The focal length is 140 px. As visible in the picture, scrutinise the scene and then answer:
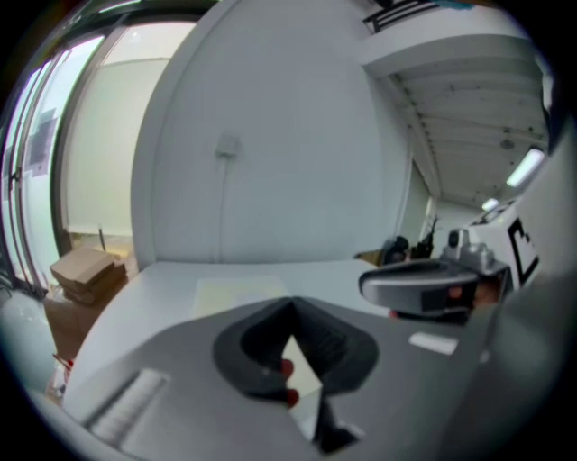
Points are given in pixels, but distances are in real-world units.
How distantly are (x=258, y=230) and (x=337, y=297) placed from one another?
1.449 ft

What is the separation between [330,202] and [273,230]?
0.396 metres

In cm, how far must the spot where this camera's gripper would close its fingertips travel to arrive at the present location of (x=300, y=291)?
37.8

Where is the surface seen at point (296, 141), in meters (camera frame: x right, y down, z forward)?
(0.033, -0.440, 0.598)

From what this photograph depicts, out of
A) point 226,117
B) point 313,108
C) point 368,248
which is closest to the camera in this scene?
point 226,117

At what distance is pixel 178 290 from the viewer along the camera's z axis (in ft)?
1.105

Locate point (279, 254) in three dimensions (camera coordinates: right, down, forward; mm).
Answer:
(-51, 127, 725)

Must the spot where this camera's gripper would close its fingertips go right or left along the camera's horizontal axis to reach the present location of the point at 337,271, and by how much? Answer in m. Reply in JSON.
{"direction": "right", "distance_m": 0.231}

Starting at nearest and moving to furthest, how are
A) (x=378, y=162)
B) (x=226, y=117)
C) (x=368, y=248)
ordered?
(x=226, y=117), (x=378, y=162), (x=368, y=248)

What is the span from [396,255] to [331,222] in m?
1.161

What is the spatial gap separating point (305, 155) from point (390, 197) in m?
1.156

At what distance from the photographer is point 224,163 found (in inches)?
19.19

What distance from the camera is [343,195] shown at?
2.764ft

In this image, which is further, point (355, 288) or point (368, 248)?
point (368, 248)

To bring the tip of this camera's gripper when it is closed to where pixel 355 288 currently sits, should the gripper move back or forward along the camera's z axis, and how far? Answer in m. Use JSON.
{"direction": "forward", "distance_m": 0.386}

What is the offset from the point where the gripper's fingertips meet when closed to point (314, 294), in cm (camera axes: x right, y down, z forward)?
(7.7, 16.7, 32.7)

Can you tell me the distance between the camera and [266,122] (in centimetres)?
50.6

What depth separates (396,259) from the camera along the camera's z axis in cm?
134.7

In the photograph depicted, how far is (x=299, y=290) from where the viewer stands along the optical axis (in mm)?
456

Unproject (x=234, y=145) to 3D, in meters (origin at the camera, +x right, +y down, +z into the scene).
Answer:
(-0.220, -0.346, 0.474)

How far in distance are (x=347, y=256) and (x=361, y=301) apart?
675 millimetres

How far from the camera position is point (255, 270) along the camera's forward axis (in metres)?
0.548

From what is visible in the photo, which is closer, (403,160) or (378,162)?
(378,162)

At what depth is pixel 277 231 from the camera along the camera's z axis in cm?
68.1

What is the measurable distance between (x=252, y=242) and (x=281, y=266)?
0.176 meters

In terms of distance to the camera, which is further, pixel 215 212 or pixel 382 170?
pixel 382 170

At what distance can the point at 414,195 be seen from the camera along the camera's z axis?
2.183m
